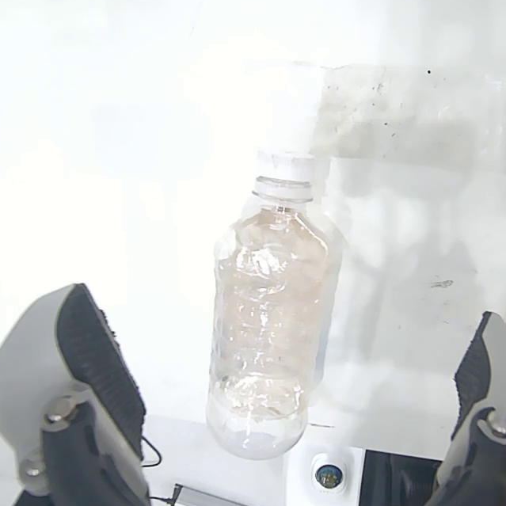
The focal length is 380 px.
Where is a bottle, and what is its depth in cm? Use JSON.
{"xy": [274, 256], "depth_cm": 18.7}
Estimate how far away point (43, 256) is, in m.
0.265
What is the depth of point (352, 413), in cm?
28.8
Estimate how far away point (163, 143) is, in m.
0.222
